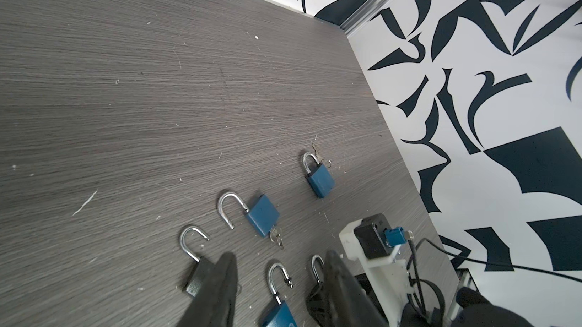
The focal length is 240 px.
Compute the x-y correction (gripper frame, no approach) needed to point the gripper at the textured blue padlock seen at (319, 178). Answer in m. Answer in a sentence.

The in-plane displacement from the gripper axis to the textured blue padlock seen at (319, 178) amounts to 0.074 m to the right and 0.155 m down.

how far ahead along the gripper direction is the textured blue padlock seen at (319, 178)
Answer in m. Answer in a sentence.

Counting only the direction the gripper points, the textured blue padlock seen at (319, 178) is ahead of the jaw tips by 0.256 m.

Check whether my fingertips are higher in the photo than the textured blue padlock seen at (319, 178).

No.

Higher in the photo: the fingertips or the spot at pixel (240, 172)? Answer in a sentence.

The spot at pixel (240, 172) is higher in the photo.

